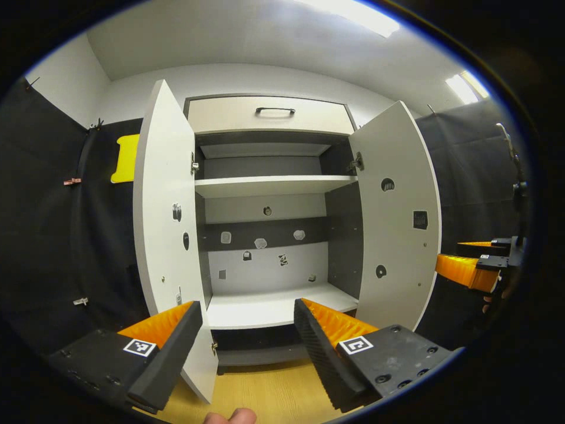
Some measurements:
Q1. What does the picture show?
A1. A fisheye view of an open, empty cabinet with white doors and stickers, with black and orange gripper jaws in front of it.

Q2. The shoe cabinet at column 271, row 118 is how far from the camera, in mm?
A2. 137 millimeters

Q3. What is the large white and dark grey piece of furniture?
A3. Cabinet

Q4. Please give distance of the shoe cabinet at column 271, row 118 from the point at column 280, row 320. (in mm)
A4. 190 millimeters

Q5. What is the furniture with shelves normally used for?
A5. Storage

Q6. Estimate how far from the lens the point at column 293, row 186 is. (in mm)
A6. 175 millimeters

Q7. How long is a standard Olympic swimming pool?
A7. An Olympic swimming pool is 50 metres long.

